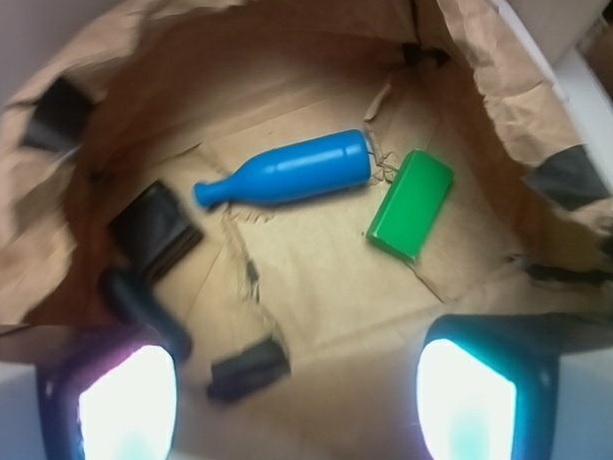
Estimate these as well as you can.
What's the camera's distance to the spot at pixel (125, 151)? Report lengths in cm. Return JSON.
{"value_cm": 22.4}
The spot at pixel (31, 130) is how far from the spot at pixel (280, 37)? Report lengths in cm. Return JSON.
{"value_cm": 15.1}
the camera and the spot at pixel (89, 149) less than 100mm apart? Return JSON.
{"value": false}
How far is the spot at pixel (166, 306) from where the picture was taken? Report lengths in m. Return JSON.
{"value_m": 0.209}
